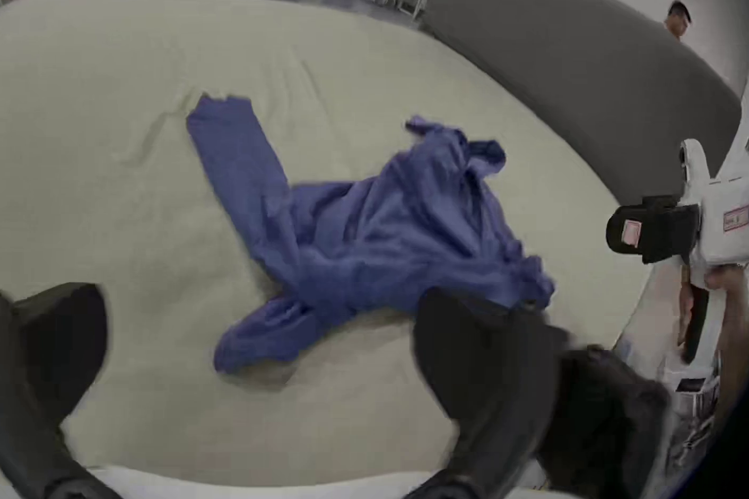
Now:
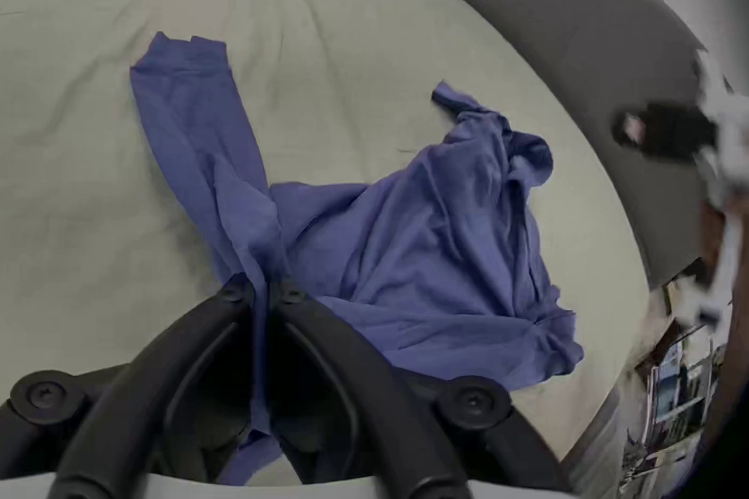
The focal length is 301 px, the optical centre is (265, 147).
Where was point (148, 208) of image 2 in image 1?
[217, 198]
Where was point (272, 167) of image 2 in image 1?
[291, 176]
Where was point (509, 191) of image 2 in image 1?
[466, 178]
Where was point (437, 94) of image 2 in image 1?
[410, 123]
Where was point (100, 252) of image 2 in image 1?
[188, 224]
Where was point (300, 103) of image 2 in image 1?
[307, 136]
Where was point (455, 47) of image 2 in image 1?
[430, 85]
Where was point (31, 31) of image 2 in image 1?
[100, 92]
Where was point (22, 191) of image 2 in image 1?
[125, 192]
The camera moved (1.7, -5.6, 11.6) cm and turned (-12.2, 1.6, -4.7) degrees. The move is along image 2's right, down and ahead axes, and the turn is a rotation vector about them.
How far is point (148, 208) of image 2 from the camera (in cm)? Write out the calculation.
Match in image 1: (217, 198)
Lens distortion: small
Without the rotation = (217, 198) rotated by (12.2, -1.6, 4.7) degrees = (208, 129)
Shift in y = 129 - 208 = -79 px
Pixels from centre = 129 - 147 = -18 px
Depth = (focal length * move down - pixels from centre * move ahead) / shift = (301 * (-5.6) - (-18) * 11.6) / (-79) = (-1685.6 - (-208.8)) / (-79) = -1476.8 / (-79) = 18.7 cm
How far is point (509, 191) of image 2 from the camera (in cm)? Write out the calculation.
Match in image 1: (466, 178)
Lens distortion: too large to triangulate
Depth by eye ≈ 25.8 cm
